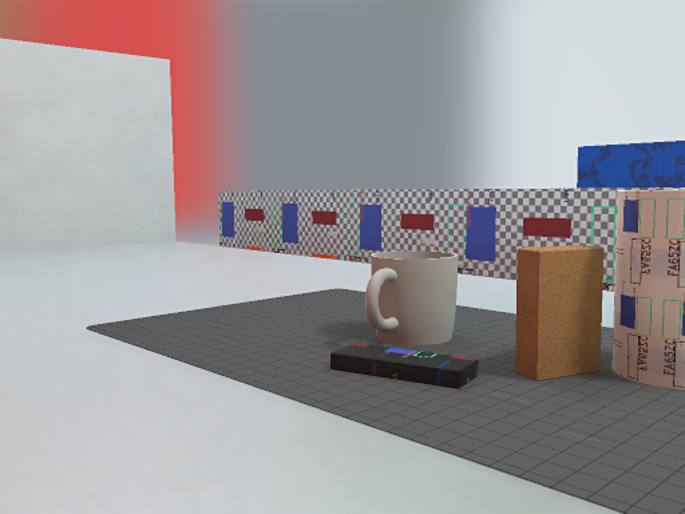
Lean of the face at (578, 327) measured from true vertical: 0 degrees
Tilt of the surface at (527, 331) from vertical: 0 degrees
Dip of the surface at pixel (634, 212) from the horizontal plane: 90 degrees
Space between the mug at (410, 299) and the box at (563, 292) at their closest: 9.0 cm
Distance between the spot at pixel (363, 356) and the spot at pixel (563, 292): 13.6 cm
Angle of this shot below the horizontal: 6 degrees
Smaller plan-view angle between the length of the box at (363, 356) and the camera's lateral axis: 31 degrees
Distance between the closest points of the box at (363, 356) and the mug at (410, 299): 2.7 cm
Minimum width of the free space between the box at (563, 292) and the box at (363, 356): 2.7 cm
